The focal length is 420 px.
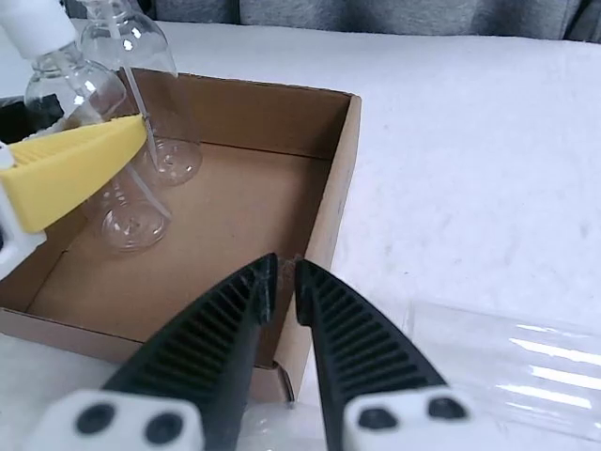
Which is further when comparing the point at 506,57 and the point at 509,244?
the point at 506,57

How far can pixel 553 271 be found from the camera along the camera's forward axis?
0.811ft

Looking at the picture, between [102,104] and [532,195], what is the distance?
0.850 ft

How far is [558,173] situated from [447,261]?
4.46 inches

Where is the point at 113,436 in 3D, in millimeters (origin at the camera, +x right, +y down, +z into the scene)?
(-32, 34, 69)

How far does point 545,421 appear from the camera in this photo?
192mm

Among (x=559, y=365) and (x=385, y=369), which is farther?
(x=559, y=365)

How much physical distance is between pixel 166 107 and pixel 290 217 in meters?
0.098

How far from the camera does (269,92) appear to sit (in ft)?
0.841

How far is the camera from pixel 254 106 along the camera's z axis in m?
0.268

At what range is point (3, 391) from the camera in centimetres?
20.4

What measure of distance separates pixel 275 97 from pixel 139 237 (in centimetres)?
11.8

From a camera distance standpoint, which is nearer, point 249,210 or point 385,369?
point 385,369

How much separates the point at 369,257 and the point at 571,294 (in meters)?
0.113

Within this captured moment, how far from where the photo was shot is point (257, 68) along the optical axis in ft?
1.286

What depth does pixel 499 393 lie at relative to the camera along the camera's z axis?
0.662 ft

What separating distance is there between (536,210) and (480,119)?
0.094 m

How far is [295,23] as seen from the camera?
407mm

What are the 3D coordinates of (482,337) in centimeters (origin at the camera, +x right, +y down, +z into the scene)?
(9.1, 5.9, 22.3)

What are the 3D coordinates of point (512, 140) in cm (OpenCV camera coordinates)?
(15.1, -6.3, 31.5)

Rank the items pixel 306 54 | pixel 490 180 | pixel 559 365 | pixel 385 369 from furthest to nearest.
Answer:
pixel 306 54 → pixel 490 180 → pixel 559 365 → pixel 385 369

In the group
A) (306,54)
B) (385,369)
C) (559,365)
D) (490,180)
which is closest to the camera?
(385,369)

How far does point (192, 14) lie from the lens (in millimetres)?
436
